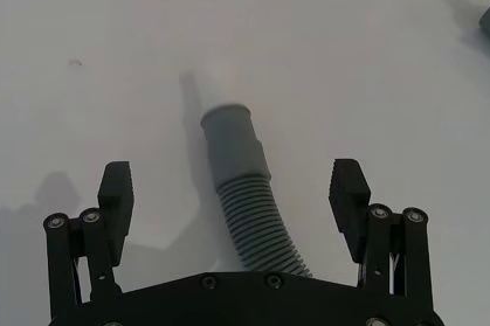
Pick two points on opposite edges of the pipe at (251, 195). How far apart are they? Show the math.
True size: about 2.2 cm
Edge pixels: (221, 207), (270, 188)
Size in the image = sqrt((270 - 221)^2 + (207 - 188)^2) = 53 px
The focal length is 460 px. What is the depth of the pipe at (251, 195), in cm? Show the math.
Depth = focal length * true size / size in the image = 460 * 2.2 / 53 = 19.1 cm
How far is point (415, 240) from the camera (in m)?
0.138
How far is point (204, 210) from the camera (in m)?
0.205
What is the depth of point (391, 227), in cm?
14.2
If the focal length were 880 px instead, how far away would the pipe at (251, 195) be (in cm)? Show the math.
Depth = focal length * true size / size in the image = 880 * 2.2 / 53 = 36.5 cm
